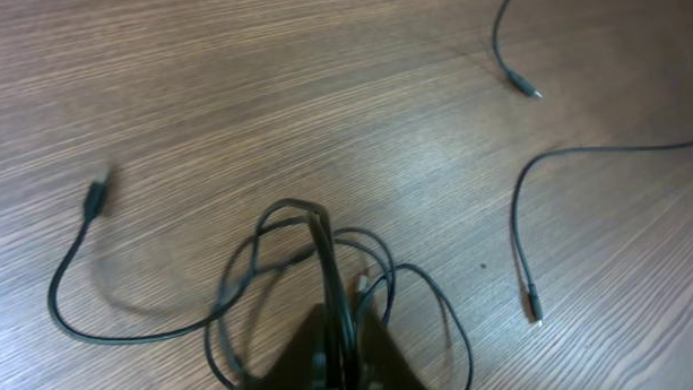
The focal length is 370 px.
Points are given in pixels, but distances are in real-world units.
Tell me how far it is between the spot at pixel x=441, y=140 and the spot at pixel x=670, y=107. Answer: around 44.1 centimeters
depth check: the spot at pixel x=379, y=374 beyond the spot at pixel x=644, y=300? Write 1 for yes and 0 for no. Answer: 0
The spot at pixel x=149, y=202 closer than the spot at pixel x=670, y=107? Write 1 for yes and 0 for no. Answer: 1
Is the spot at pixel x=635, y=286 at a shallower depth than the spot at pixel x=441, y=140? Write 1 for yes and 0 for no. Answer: 0
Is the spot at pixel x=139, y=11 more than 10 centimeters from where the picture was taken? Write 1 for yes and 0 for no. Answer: 1
